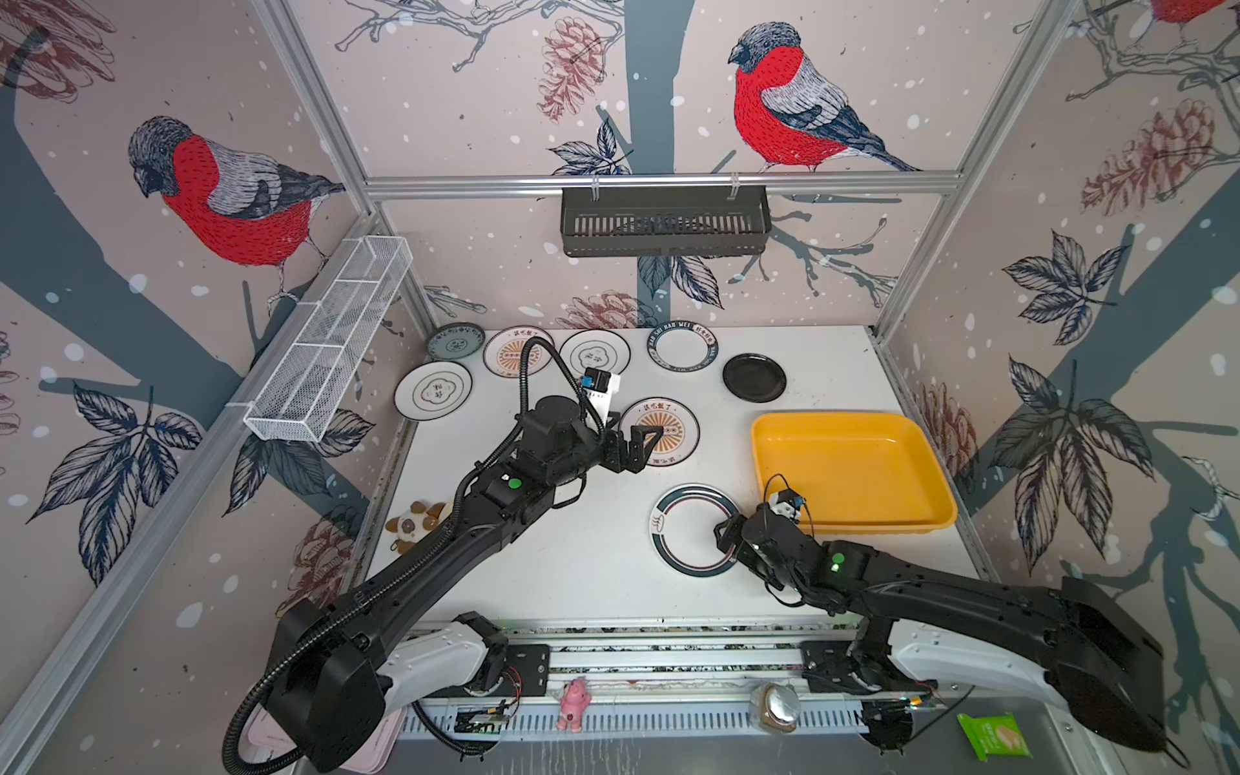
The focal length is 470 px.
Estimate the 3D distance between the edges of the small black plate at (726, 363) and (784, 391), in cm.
14.9
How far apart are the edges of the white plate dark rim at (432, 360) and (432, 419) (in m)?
0.163
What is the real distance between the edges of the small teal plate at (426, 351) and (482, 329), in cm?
14.6
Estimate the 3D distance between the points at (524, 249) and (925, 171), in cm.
85.5
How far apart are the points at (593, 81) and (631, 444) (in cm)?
64.7
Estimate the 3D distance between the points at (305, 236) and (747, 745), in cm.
108.3
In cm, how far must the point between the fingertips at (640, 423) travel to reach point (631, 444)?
9.9
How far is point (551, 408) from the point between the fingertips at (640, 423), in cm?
20.7
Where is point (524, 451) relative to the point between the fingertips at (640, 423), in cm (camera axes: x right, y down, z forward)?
-14.7, 1.5, -17.4
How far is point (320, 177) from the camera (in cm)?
85.0
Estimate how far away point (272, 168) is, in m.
0.741
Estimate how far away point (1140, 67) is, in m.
0.610
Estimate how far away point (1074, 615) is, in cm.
47.2
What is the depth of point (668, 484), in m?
0.947
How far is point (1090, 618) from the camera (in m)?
0.464
